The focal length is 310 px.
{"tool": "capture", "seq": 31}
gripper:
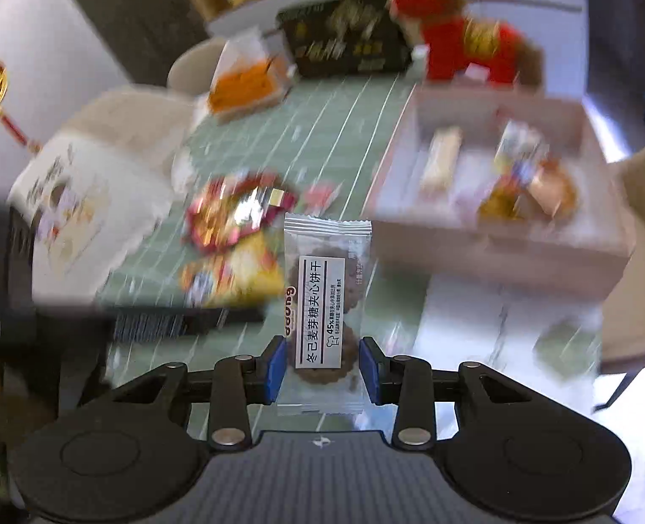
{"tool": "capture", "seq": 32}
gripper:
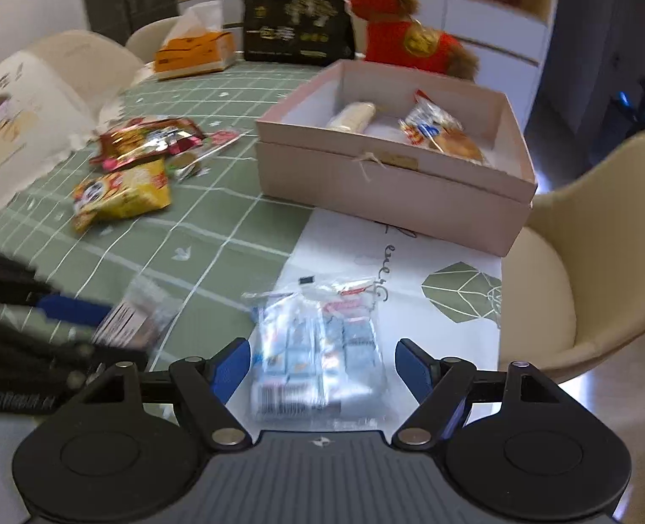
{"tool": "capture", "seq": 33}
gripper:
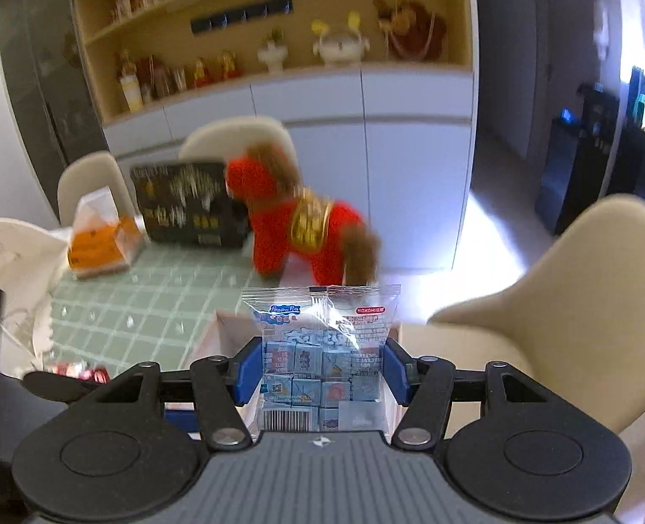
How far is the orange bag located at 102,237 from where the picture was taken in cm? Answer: 49 centimeters
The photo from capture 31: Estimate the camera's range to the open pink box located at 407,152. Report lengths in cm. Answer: 29 centimeters
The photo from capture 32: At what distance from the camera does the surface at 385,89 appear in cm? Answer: 32 centimeters
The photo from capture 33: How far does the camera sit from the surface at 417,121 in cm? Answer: 105 centimeters
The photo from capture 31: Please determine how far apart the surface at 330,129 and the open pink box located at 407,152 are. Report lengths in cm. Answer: 17 centimeters
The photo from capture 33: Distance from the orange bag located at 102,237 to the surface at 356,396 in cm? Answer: 57 centimeters
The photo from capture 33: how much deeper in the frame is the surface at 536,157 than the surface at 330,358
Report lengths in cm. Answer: 196 centimeters
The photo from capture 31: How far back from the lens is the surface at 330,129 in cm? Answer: 42 centimeters
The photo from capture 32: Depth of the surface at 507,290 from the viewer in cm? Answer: 60 centimeters
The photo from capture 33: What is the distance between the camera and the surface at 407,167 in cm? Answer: 118 centimeters
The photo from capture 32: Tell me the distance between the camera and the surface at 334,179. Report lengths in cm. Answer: 22 centimeters
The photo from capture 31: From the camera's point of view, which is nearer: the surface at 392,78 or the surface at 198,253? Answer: the surface at 198,253
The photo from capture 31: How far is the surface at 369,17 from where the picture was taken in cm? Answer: 40 centimeters
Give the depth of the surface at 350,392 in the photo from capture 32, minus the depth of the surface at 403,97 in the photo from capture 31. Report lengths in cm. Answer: -27 centimeters
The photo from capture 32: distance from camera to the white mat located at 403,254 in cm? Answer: 21 centimeters
